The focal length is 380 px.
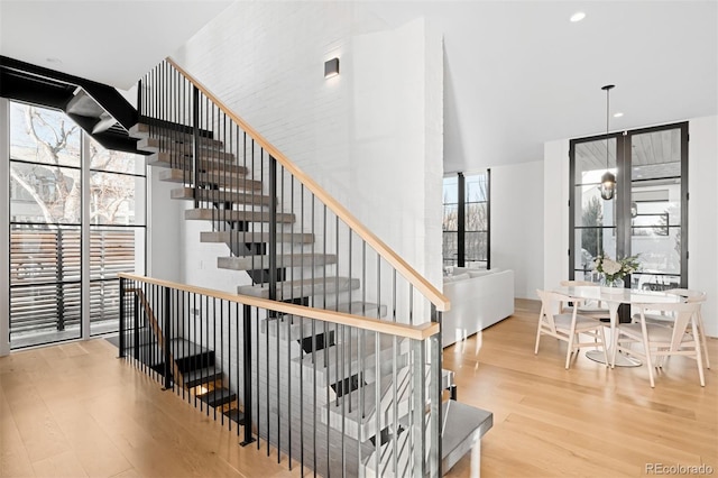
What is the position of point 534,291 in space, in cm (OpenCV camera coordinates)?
(369, 110, 789)

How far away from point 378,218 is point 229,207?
4.99 feet

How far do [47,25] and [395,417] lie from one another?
367 cm

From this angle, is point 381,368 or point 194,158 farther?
point 194,158

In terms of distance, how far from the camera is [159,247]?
6.30m

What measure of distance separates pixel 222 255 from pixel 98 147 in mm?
2438

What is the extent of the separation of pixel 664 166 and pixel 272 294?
600cm

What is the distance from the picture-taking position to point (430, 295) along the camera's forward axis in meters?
1.86

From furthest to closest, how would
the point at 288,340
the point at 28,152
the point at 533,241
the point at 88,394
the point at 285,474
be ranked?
the point at 533,241
the point at 28,152
the point at 88,394
the point at 288,340
the point at 285,474

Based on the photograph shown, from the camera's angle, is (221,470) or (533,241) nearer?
(221,470)

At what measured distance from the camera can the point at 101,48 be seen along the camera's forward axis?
10.5ft

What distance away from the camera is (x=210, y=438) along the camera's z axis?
2.45 meters

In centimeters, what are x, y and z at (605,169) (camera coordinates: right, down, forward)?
(393, -110, 600)

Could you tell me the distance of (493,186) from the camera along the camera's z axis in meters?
8.45

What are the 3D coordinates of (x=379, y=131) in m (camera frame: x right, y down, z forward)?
(0.20, -1.02, 3.59)

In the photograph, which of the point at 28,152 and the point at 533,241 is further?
the point at 533,241

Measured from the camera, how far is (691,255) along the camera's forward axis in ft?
17.3

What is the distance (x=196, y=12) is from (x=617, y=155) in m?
6.07

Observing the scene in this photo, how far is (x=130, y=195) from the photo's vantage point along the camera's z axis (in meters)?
6.04

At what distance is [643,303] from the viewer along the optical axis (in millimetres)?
3529

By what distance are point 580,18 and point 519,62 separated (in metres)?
0.81

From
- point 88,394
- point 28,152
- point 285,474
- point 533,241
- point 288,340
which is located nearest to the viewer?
point 285,474

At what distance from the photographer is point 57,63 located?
3457mm
